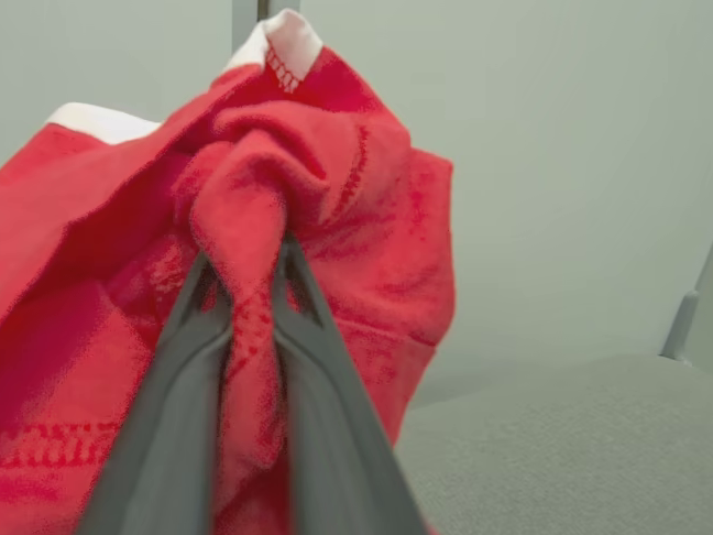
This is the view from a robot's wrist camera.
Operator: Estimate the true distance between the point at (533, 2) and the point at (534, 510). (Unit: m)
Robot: 0.624 metres.
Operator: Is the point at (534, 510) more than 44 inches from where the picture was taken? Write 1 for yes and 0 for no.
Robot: 0
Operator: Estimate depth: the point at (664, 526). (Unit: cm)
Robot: 55.4 centimetres.
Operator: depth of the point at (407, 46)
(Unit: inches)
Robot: 27.6 inches.
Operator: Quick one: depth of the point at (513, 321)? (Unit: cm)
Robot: 105.8 centimetres.
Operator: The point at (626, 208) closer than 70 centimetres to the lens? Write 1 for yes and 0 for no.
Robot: 0
